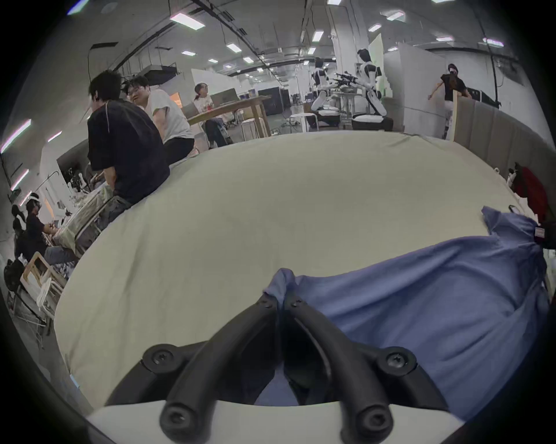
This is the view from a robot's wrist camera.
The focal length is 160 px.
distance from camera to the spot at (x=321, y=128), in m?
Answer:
roughly 2.926 meters
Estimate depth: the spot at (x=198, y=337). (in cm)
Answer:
roughly 15.3 centimeters
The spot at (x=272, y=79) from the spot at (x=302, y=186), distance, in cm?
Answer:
roughly 773.0 centimeters
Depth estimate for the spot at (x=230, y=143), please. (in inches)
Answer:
roughly 87.1 inches
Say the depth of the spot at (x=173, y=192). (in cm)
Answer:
roughly 50.9 centimeters
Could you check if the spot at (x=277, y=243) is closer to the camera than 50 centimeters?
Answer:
yes
